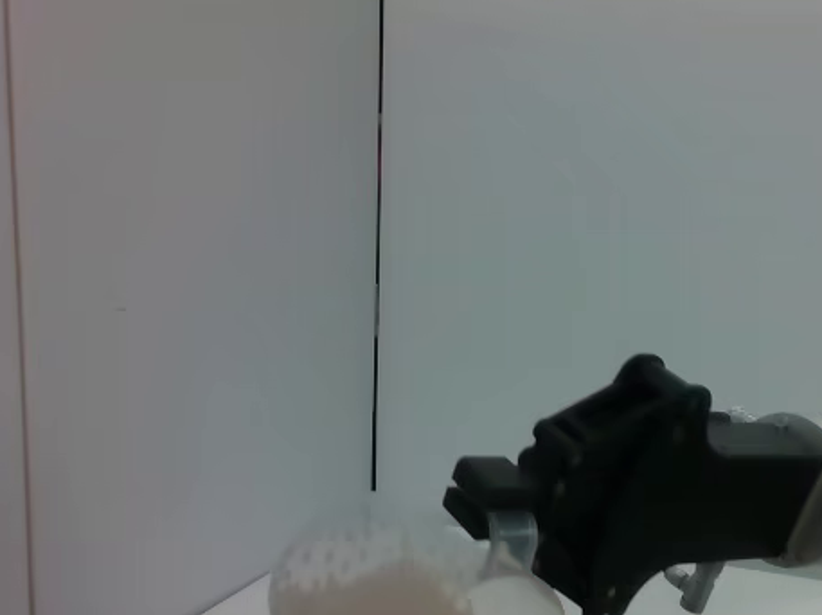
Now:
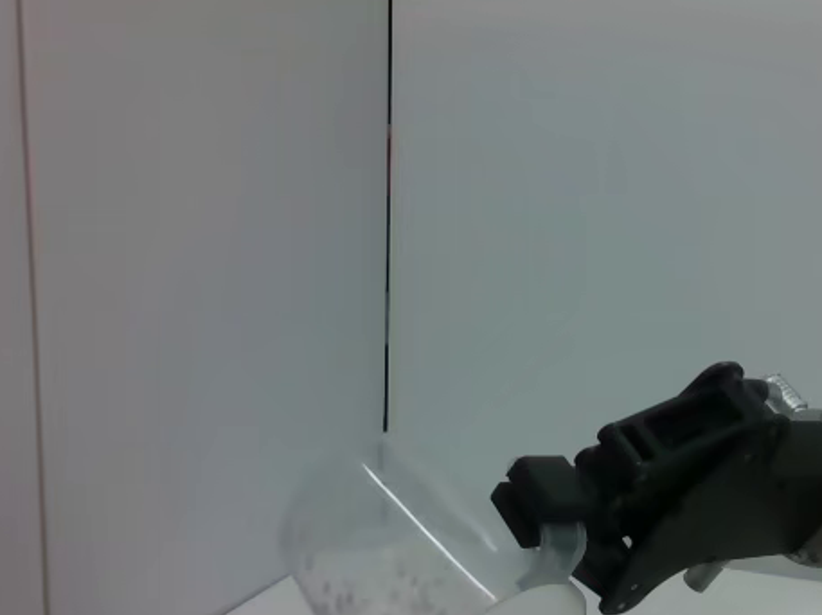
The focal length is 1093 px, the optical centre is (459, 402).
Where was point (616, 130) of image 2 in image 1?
[610, 122]
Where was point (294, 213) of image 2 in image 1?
[284, 202]
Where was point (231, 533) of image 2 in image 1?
[218, 525]
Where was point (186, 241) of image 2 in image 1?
[174, 230]
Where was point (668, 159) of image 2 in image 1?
[662, 152]
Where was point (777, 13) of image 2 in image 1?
[774, 5]
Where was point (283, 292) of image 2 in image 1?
[272, 282]
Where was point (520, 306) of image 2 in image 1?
[512, 299]
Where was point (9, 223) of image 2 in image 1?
out of view
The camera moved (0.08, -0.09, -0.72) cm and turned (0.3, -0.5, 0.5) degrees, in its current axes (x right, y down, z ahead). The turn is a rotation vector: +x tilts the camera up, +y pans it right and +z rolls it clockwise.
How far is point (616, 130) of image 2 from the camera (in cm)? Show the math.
In image 1: (610, 122)
Lens distortion: small
Without the rotation = (610, 122) rotated by (-0.3, 0.5, -0.5) degrees = (617, 126)
Shift in y = 126 - 130 = -4 px, too small to triangulate
Estimated depth: about 85.4 cm
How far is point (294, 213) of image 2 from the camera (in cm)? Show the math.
In image 1: (284, 202)
Lens distortion: small
Without the rotation = (284, 202) rotated by (-0.3, 0.5, -0.5) degrees = (292, 210)
Shift in y = 210 - 213 = -3 px, too small to triangulate
Estimated depth: about 78.9 cm
